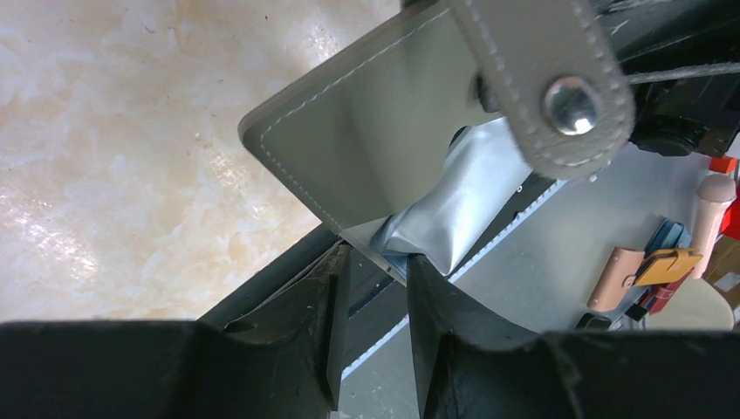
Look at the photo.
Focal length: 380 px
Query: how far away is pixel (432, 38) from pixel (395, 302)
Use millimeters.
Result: 334 mm
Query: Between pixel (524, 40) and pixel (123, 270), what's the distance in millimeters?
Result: 292 mm
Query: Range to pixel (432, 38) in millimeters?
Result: 88 mm
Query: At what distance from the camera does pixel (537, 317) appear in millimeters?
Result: 544 mm
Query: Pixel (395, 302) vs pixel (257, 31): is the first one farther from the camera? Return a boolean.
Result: True
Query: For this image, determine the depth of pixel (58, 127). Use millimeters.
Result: 215 mm
